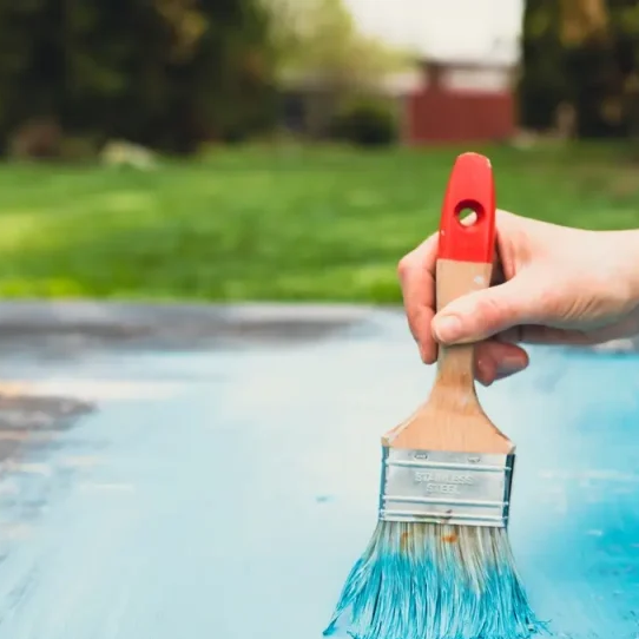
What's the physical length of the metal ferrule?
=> Around 59 millimeters
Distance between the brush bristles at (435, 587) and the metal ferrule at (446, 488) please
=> Around 45 millimeters
